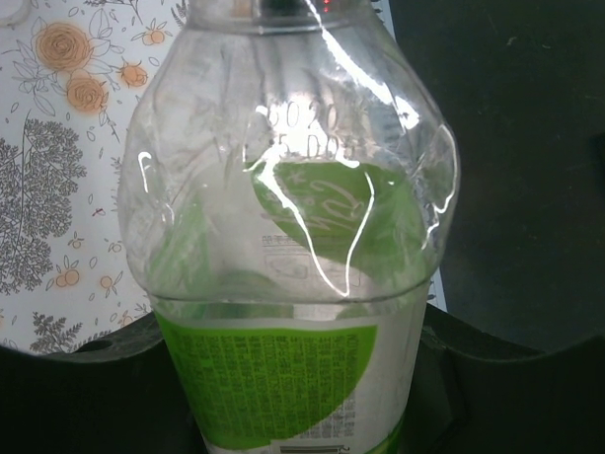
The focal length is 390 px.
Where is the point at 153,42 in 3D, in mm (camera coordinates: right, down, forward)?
(-122, -150, 312)

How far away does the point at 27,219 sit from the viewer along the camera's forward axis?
282 millimetres

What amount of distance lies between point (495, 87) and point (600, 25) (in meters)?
0.152

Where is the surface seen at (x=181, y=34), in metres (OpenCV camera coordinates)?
(-0.101, -0.161, 0.318)

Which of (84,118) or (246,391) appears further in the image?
(84,118)

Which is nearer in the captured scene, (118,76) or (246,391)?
(246,391)

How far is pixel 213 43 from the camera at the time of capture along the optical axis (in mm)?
321

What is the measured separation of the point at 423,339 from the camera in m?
0.084

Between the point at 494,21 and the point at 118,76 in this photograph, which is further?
the point at 494,21

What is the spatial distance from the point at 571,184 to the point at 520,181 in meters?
0.059

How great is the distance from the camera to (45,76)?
0.963ft

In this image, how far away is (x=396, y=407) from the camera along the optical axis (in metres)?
0.084

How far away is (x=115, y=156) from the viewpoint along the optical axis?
0.978 ft

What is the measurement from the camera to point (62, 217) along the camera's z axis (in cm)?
28.7

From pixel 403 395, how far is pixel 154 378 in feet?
0.171

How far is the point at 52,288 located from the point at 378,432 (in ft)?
0.924

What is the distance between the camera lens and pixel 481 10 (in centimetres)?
37.9
